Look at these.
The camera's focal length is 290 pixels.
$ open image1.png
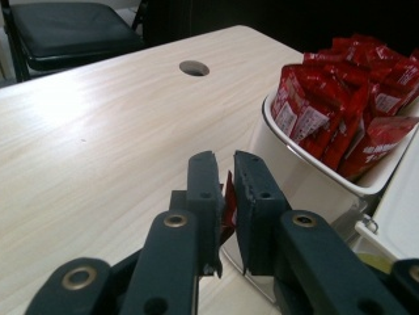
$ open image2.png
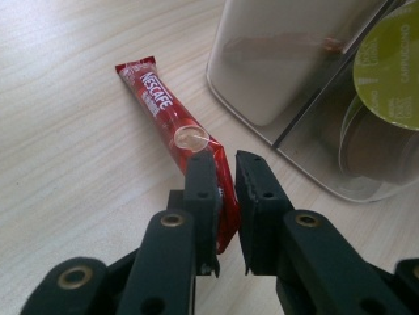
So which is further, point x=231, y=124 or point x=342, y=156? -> Point x=231, y=124
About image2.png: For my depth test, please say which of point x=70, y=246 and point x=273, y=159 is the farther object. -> Point x=273, y=159
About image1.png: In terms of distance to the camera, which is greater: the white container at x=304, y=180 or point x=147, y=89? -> Point x=147, y=89
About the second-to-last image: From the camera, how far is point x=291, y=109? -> ~14.6 centimeters
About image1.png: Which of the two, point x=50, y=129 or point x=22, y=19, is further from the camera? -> Point x=22, y=19
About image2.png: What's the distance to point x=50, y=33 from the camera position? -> ~19.1 centimeters
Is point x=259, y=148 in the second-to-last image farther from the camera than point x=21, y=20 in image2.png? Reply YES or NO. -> NO
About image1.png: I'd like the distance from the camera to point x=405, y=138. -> ~16.9 centimeters
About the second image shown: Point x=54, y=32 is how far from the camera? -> ~19.3 centimeters
